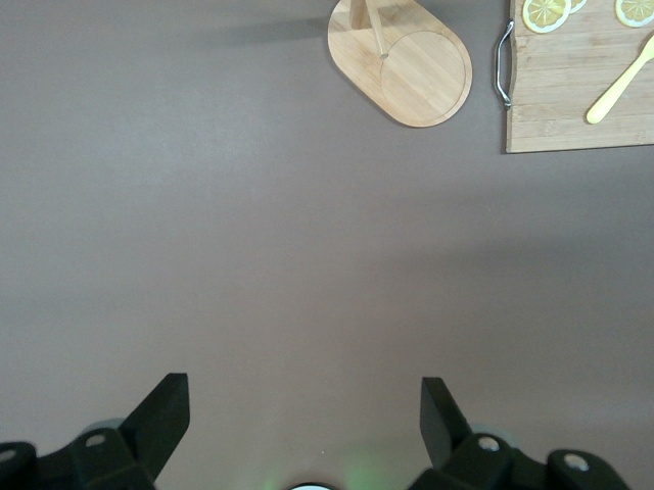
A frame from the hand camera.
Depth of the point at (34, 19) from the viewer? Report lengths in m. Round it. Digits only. 0.54
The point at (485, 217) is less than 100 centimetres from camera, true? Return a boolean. True
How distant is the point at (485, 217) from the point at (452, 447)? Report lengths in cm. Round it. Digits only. 54
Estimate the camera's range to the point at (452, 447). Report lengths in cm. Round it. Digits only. 11
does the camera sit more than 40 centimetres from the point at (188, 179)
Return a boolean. True
